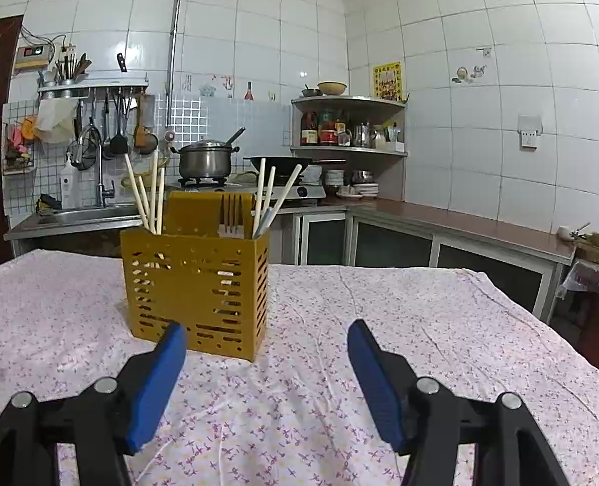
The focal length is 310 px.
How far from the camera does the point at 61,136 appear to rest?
1.079 m

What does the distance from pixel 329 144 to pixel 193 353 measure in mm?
1780

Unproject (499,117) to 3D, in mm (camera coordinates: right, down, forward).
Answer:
(1114, -675, 1329)

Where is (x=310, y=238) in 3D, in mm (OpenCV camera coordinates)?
(51, -22, 1503)

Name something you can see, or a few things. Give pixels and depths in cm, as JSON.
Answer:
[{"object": "wok", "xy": [284, 162], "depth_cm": 152.5}, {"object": "floral tablecloth", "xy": [315, 315], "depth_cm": 41.6}, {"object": "corner shelf", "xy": [350, 125], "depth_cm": 201.5}, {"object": "gold slotted utensil holder", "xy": [197, 295], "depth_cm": 29.9}]

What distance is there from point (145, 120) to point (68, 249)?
0.820 meters

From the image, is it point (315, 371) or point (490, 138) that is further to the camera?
point (490, 138)

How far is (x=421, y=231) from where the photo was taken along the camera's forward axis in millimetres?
1239

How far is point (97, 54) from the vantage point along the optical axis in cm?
116.0

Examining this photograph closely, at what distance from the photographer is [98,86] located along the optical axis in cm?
113.5

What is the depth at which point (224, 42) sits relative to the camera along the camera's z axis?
1.568 meters

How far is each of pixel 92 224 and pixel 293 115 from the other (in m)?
1.510

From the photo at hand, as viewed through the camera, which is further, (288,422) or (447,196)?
(447,196)

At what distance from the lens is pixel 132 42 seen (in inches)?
49.39

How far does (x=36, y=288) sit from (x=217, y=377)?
395 millimetres

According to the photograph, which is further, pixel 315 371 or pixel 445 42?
pixel 445 42

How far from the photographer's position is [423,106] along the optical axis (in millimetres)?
1721

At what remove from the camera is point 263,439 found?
205mm
